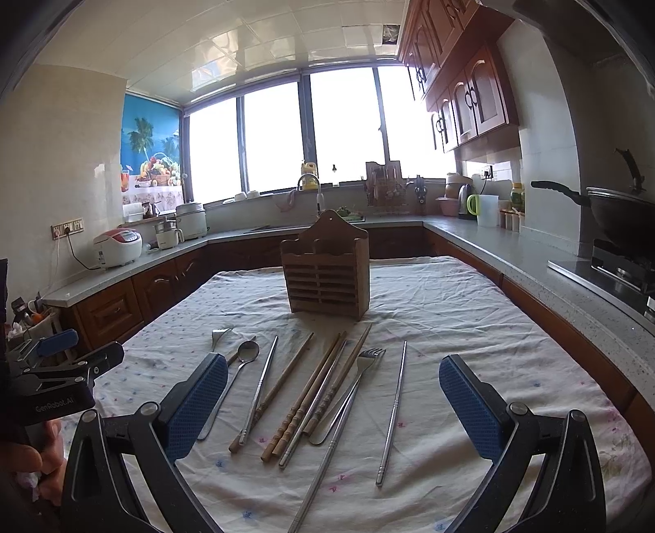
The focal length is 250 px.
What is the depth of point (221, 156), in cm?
211.2
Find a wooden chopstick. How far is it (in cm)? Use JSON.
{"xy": [267, 454], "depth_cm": 18.2}
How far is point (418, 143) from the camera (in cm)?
186.7
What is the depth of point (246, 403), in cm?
25.3
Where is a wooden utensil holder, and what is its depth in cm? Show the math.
Pixel: (326, 263)
Endpoints: (325, 211), (325, 313)
Span in pixels = 313 - 211 = 102 px
Physical span ≈ 18.9 cm
Distance = focal length · physical span / span in pixels = 250 · 18.9 / 102 = 46.3 cm
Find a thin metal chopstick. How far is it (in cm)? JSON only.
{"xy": [399, 387], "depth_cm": 25.9}
